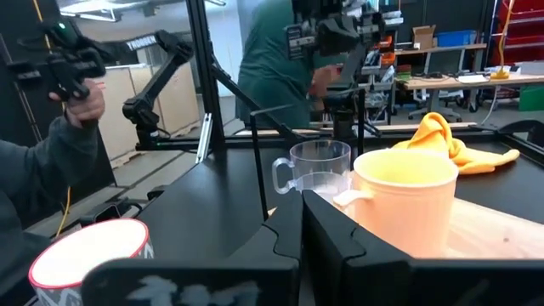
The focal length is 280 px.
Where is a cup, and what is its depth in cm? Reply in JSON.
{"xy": [397, 201], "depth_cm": 22.2}
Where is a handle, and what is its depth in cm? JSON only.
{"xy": [282, 161], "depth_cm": 31.8}
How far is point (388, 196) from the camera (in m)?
0.224
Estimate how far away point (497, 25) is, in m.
3.592
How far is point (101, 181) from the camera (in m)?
2.514
